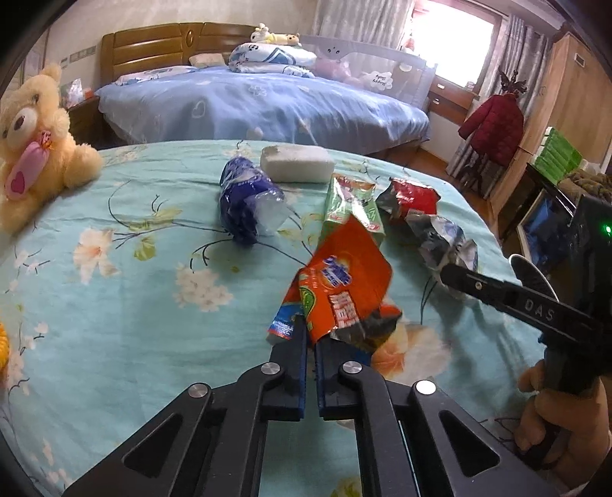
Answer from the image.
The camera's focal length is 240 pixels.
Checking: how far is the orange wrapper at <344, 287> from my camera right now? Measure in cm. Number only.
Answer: 12.4
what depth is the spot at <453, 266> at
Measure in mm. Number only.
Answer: 164
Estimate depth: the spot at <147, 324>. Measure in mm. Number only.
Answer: 125
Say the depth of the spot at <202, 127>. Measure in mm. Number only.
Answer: 342
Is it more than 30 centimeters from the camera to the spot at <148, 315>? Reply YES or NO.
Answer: NO
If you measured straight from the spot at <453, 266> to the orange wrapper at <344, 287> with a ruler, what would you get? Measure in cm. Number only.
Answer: 10.3
